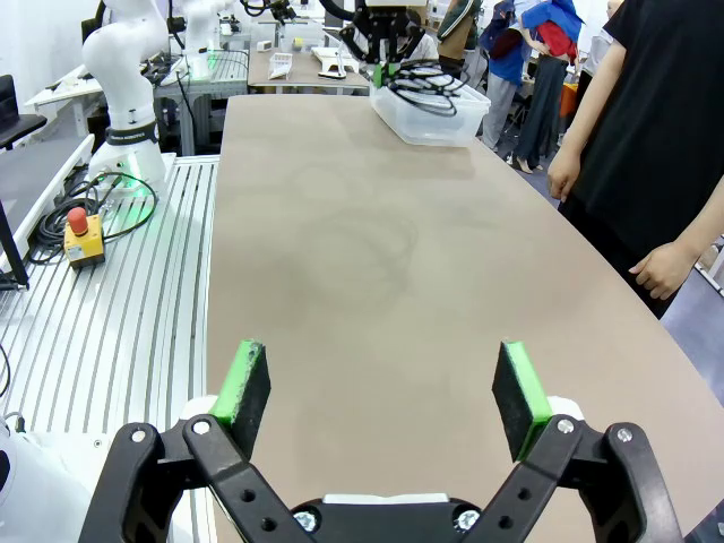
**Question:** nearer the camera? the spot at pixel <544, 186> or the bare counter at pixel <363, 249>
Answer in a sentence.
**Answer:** For the spot at pixel <544, 186> versus the bare counter at pixel <363, 249>, closer to the camera is the bare counter at pixel <363, 249>.

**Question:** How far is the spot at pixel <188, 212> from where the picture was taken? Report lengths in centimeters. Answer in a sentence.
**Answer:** Looking through the camera, the spot at pixel <188, 212> is about 81.2 centimeters away.

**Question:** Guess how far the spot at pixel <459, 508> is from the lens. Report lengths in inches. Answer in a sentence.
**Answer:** From where the picture was taken, the spot at pixel <459, 508> is about 3.0 inches away.

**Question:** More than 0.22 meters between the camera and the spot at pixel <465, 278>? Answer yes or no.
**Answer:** yes

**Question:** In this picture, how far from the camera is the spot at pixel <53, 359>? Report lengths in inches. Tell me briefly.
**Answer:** The spot at pixel <53, 359> sits 19.1 inches from the camera.

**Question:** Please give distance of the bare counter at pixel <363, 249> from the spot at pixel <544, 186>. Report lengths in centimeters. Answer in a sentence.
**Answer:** The bare counter at pixel <363, 249> and the spot at pixel <544, 186> sit about 300.7 centimeters from each other.

